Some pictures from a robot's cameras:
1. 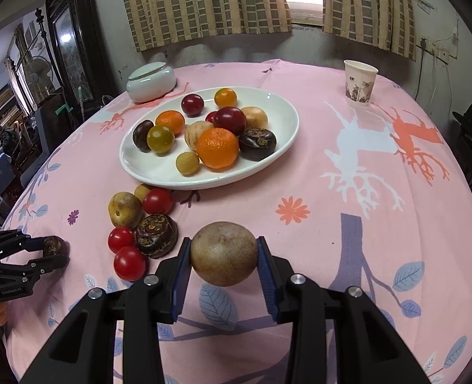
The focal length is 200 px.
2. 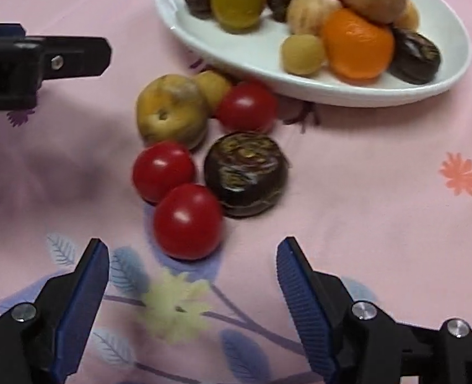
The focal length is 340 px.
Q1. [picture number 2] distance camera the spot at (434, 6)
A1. Approx. 23.7 centimetres.

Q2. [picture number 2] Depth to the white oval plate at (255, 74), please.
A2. Approx. 16.5 centimetres.

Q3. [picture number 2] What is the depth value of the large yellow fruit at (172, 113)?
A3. Approx. 16.4 centimetres.

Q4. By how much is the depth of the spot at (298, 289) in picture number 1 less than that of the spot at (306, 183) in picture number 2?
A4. 10.2 centimetres.

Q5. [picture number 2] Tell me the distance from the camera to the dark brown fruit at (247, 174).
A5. Approx. 15.1 centimetres.

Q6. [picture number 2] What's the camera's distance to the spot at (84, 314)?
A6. Approx. 8.7 centimetres.

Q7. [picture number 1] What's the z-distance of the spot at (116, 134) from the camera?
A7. Approx. 33.7 centimetres.

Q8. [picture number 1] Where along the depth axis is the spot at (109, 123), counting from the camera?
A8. Approx. 38.9 centimetres.

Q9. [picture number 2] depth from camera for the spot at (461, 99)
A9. Approx. 21.0 centimetres.

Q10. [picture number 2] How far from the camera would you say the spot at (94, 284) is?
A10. Approx. 9.8 centimetres.

